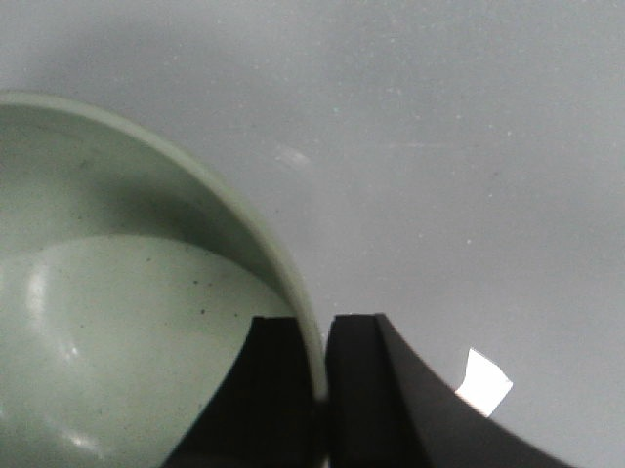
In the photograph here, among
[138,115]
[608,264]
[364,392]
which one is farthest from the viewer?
[138,115]

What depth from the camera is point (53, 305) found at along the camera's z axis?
5.77 inches

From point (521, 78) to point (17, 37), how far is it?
0.540 ft

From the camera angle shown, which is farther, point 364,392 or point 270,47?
point 270,47

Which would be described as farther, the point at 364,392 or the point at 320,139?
the point at 320,139

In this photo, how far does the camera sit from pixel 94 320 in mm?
147

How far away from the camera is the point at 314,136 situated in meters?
0.151

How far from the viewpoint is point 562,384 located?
147 millimetres

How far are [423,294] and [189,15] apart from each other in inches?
4.53

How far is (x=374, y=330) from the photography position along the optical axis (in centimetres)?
10.5

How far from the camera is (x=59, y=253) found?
0.146 m

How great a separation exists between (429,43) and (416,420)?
10.9 centimetres

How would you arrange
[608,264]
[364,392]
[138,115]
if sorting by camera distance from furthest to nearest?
[138,115], [608,264], [364,392]

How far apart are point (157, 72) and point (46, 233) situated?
6.1cm

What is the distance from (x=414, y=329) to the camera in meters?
0.153

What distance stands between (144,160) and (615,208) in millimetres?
133

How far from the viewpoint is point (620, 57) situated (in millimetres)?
133

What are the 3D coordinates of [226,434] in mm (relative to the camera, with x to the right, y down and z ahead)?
(-13, 32, 73)

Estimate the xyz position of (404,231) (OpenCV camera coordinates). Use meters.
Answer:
(0.030, 0.003, 0.150)

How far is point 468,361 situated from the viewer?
0.151 m

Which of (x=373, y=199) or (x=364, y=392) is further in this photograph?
(x=373, y=199)

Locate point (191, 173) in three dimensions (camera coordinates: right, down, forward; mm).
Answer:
(-38, -16, 155)

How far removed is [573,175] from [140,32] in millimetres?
140
